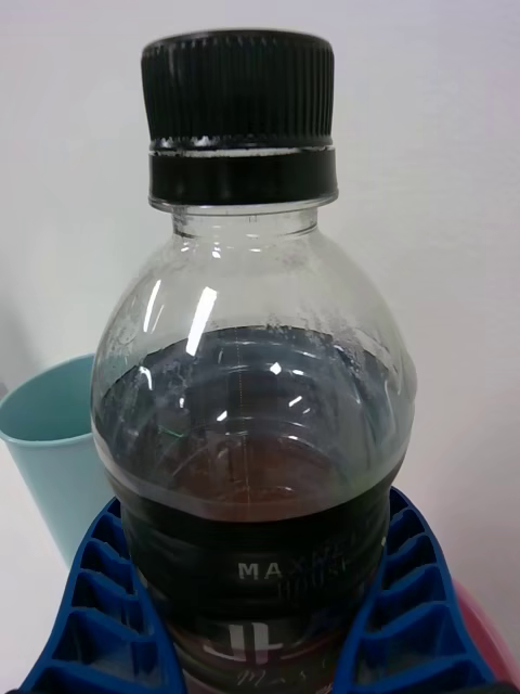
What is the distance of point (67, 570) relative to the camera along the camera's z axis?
1.576 feet

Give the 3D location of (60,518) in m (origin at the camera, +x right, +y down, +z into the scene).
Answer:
(-0.174, 0.150, 0.377)

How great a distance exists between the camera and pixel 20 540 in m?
0.529

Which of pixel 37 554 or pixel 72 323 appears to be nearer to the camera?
pixel 37 554

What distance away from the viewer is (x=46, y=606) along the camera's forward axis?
1.460ft

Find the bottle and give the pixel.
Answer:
(255,434)

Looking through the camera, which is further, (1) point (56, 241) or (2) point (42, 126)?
(1) point (56, 241)

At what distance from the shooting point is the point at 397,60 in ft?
0.913

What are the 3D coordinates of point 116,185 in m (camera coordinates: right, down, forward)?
(-0.145, -0.171, 0.440)

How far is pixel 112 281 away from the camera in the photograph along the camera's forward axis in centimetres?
53.3

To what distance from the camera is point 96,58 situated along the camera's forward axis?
376 mm

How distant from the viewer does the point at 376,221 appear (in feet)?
1.089

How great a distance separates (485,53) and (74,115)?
0.369 meters

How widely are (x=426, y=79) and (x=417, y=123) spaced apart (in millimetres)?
25

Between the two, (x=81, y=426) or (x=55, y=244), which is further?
(x=55, y=244)

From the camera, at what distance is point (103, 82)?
38.5 centimetres

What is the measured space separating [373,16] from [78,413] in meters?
0.440
